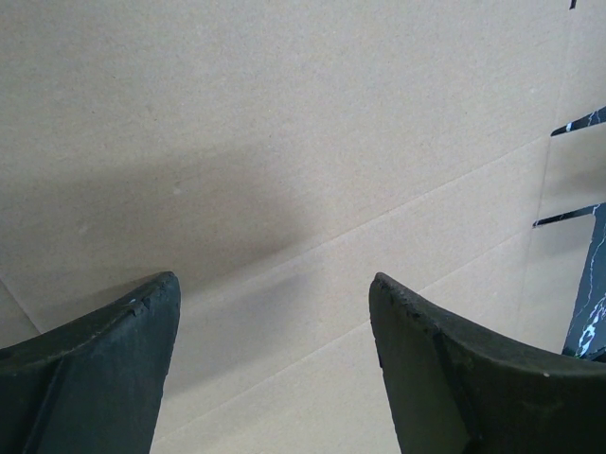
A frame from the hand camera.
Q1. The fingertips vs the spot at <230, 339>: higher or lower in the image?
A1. higher

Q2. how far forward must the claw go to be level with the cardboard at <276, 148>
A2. 0.034 m

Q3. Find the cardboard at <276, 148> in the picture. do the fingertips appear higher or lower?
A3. lower

